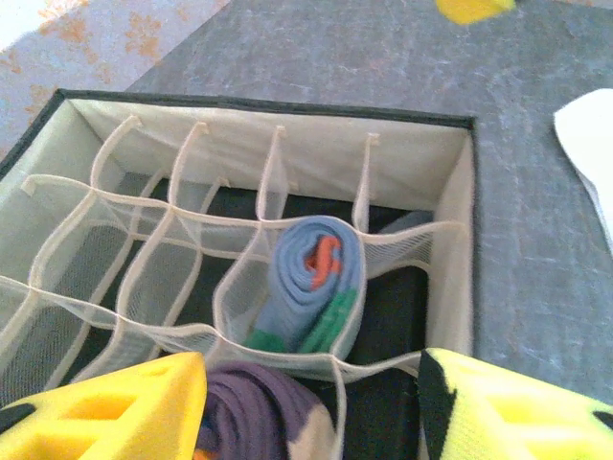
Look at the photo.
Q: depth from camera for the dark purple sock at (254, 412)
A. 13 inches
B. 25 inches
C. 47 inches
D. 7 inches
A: D
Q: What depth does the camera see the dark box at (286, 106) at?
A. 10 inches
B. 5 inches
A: A
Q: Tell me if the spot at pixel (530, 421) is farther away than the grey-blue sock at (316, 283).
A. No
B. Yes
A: A
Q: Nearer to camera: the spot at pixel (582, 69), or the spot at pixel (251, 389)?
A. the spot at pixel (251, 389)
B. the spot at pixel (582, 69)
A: A
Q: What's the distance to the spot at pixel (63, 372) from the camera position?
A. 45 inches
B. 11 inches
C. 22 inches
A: B
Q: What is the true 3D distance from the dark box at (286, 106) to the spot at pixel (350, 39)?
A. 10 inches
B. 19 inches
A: A
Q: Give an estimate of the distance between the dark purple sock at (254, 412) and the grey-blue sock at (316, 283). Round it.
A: 3 inches
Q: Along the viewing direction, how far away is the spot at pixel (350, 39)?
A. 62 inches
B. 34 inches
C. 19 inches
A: C
